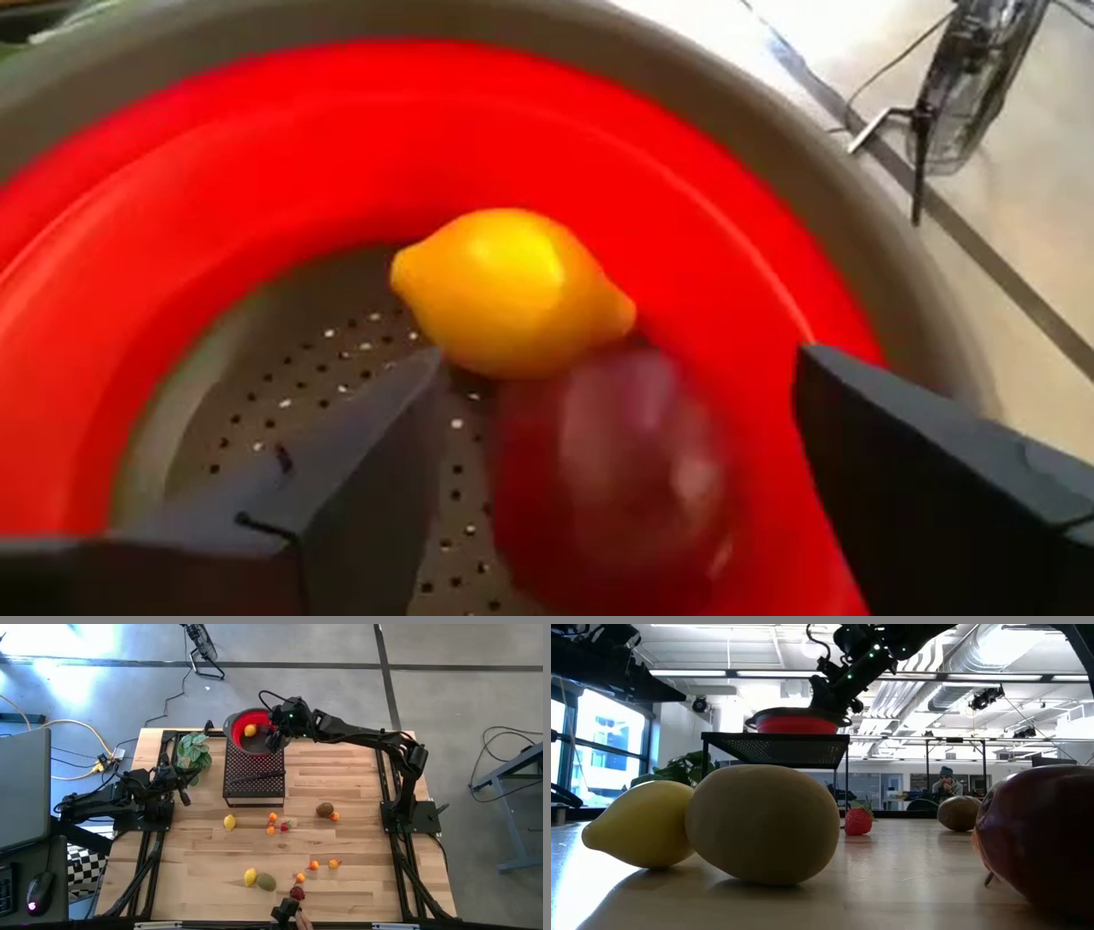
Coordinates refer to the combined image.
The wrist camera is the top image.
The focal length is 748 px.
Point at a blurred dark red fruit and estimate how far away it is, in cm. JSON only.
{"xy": [619, 463], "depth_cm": 16.4}
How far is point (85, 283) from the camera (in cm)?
15.3
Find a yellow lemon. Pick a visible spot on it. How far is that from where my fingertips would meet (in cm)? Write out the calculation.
Where the fingertips would meet: pixel (635, 374), depth ≈ 10.9 cm
Yellow lemon: pixel (507, 295), depth ≈ 17.4 cm
Forward = object depth - fingertip depth = 17.4 - 10.9 = 6.5 cm
Right of the fingertips ≈ -2.4 cm
Down from the fingertips ≈ -0.8 cm
Distance = sqrt(forward^2 + right^2 + down^2) = sqrt(6.5^2 + (-2.4)^2 + (-0.8)^2) = 7.0 cm
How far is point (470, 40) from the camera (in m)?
0.184
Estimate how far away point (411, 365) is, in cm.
9.8
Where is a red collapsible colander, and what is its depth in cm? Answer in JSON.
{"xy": [26, 323], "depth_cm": 14.2}
